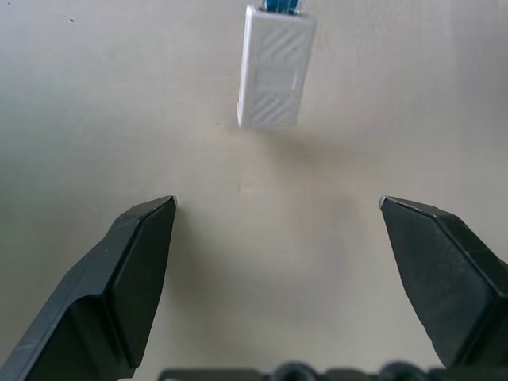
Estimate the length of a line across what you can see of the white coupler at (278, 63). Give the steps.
Actual size ≈ 1.9 cm
Endpoints: (241, 61), (307, 66)
Size in pixels = √((307 − 241)² + (66 − 61)²) = 66 px
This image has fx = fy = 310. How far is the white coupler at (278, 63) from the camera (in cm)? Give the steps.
Depth = focal length × actual size / size in pixels = 310 × 1.9 / 66 = 8.9 cm
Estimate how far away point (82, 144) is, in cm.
9.7
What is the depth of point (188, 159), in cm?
10.4
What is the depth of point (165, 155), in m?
0.103
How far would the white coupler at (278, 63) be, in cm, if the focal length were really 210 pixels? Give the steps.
Depth = focal length × actual size / size in pixels = 210 × 1.9 / 66 = 6.0 cm
